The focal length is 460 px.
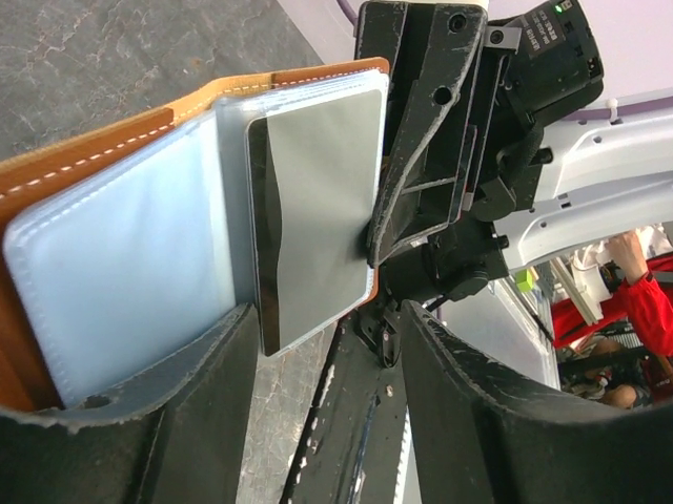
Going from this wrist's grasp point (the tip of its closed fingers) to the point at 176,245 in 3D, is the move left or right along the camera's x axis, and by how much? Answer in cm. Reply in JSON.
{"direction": "left", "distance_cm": 3.7}

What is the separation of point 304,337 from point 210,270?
0.06 m

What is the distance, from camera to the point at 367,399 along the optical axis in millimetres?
435

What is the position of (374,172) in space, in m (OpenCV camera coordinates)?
(0.014, -0.028, 0.163)

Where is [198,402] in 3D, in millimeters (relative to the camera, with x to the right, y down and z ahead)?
(-24, 26, 77)

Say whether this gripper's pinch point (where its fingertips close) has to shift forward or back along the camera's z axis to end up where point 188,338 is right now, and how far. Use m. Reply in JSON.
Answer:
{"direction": "back", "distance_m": 0.023}

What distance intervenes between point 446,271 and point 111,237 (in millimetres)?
401

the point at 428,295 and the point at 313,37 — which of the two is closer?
the point at 428,295

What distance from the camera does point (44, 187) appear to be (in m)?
0.08

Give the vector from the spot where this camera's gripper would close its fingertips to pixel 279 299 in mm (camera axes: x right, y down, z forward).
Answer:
(-16, -3, 1)

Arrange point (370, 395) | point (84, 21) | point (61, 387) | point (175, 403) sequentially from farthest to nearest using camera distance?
point (370, 395), point (84, 21), point (61, 387), point (175, 403)

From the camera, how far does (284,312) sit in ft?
0.51

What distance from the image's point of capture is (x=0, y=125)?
271 millimetres

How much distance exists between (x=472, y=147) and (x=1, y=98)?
0.28 m

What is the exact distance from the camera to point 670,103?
328 millimetres

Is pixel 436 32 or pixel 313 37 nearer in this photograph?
pixel 436 32

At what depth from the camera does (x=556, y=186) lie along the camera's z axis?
1.147 feet

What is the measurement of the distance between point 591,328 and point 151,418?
62.57 inches

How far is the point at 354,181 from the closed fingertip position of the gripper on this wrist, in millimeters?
45

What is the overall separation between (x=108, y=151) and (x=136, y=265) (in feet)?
0.09

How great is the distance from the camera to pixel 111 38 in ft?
1.20

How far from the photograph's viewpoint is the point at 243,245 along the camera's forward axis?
13.3cm

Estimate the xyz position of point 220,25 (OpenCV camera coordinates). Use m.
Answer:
(-0.127, -0.248, 0.494)

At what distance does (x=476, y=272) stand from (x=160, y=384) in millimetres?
401

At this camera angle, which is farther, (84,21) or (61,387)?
(84,21)

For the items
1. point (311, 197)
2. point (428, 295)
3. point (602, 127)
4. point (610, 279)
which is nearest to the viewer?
point (311, 197)

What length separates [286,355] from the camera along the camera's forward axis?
14.96 inches
